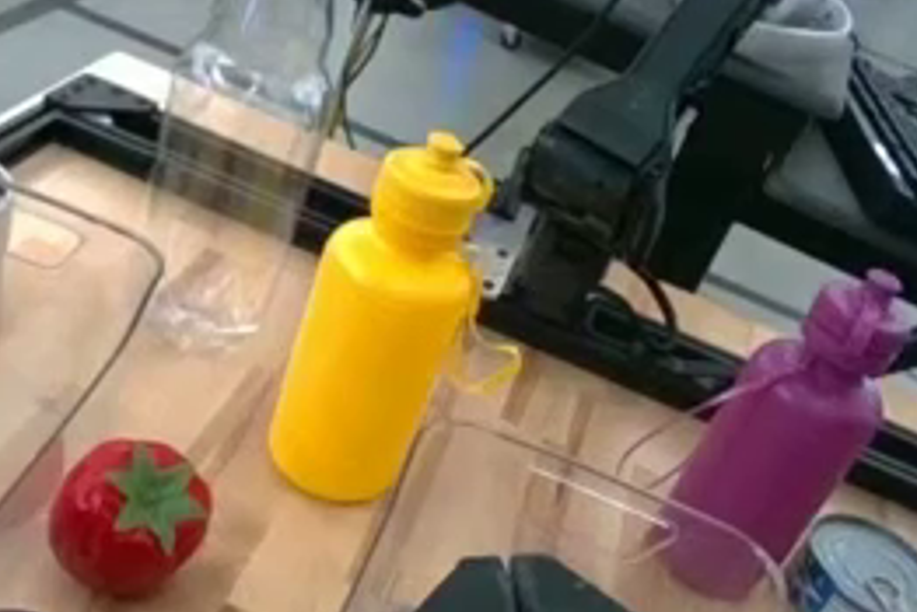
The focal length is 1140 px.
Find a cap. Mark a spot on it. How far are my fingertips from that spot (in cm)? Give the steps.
Where the fingertips would meet: at (513, 597), depth ≈ 11.0 cm
Cap: at (435, 190), depth ≈ 50.1 cm
Forward = object depth - fingertip depth = 50.1 - 11.0 = 39.1 cm
Right of the fingertips ≈ 0.2 cm
Down from the fingertips ≈ -11.1 cm
Total distance = √(forward² + right² + down²) = √(39.1² + 0.2² + (-11.1)²) = 40.6 cm
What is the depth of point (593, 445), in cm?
71.2
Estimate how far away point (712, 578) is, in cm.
60.9
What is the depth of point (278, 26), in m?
0.55
